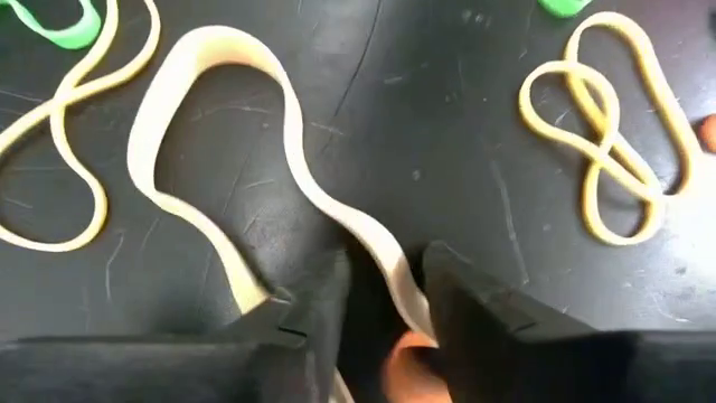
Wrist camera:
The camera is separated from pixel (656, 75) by 130 mm.
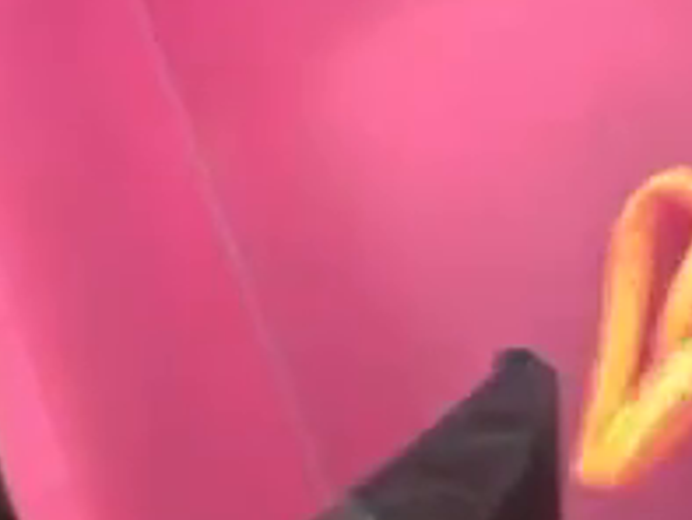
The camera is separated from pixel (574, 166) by 211 mm.
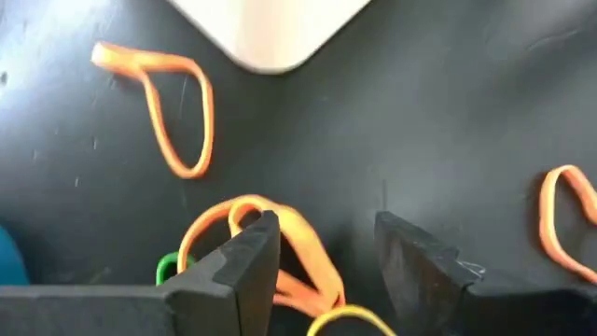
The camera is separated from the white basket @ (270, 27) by 142 mm.
